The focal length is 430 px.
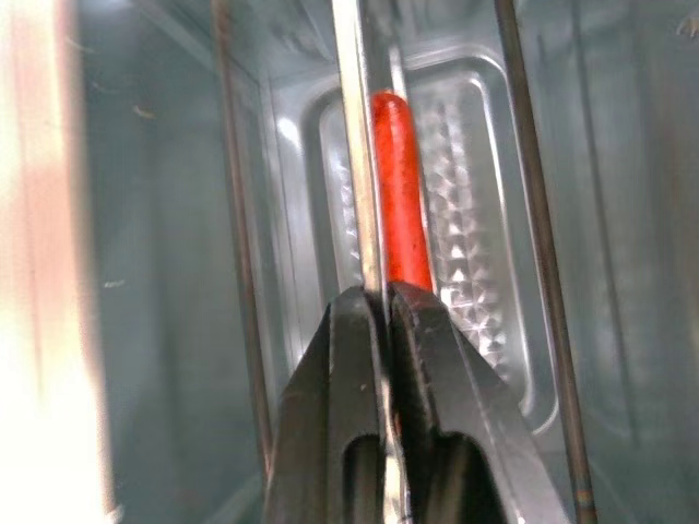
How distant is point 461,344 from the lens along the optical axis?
2.77 inches

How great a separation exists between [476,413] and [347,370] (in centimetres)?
1.9

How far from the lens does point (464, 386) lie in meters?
0.062

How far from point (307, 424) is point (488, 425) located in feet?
0.081

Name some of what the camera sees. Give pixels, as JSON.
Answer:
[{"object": "sausage tray", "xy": [459, 207]}]

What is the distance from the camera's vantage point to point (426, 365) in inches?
2.53

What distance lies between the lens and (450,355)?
0.218ft

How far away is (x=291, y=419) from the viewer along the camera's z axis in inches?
2.40

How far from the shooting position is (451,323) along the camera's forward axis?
0.246 ft

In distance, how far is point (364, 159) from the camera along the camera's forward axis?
0.087m

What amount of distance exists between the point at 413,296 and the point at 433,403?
25 mm

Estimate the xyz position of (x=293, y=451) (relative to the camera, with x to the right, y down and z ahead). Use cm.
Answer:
(-0.7, 2.5, 5.7)

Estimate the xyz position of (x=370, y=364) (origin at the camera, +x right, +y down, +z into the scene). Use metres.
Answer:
(0.004, 0.016, 0.065)

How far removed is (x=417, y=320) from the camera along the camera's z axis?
2.87 inches
